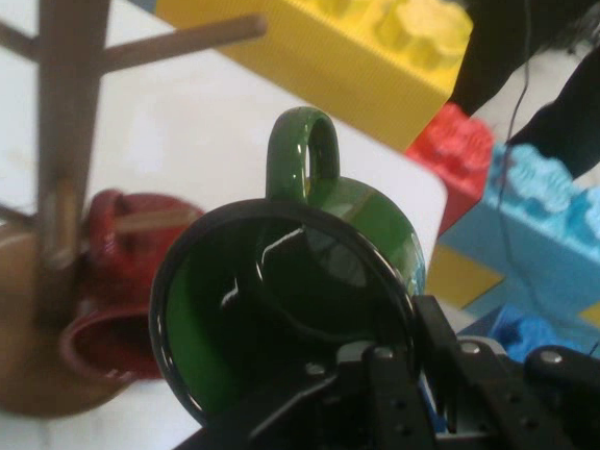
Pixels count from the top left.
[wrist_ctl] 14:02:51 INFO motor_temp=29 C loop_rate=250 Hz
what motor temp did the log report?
29 C
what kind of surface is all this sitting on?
It's a white tabletop with a rounded corner.
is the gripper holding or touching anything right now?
It looks to be holding a green mug with a dark rim.
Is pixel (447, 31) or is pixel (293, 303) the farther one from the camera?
pixel (447, 31)
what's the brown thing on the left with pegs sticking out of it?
It's a wooden mug stand with a round base.
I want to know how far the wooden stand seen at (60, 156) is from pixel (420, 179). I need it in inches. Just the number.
17.6
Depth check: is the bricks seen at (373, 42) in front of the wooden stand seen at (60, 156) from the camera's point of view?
no
